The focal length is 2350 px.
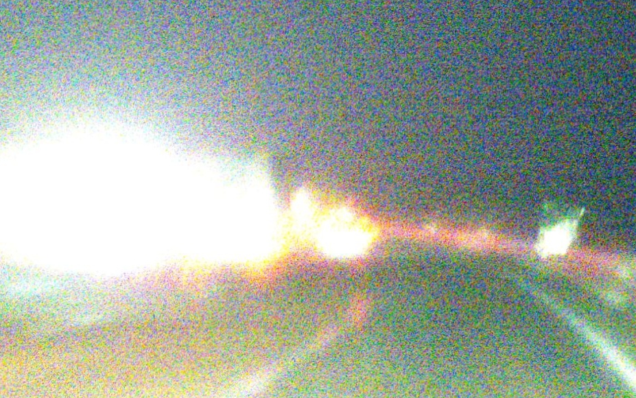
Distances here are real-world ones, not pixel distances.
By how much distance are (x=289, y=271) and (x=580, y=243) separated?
1524 cm

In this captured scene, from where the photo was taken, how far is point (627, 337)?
3125 centimetres

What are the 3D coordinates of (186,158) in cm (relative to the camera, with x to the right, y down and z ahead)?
(-438, -132, 7862)

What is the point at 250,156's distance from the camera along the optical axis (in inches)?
3093

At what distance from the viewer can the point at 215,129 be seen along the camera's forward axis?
3091 inches

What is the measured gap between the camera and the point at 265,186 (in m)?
78.6

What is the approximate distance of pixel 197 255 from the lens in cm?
7883

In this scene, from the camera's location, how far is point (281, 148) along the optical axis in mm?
78520

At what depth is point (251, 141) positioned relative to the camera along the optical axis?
78592 mm

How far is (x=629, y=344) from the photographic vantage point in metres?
29.0

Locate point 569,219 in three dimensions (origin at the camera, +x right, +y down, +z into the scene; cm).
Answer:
(707, 58, 6581)

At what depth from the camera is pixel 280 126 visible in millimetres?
78503

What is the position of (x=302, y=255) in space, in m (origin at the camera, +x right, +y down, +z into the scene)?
(-0.52, 1.89, 78.64)
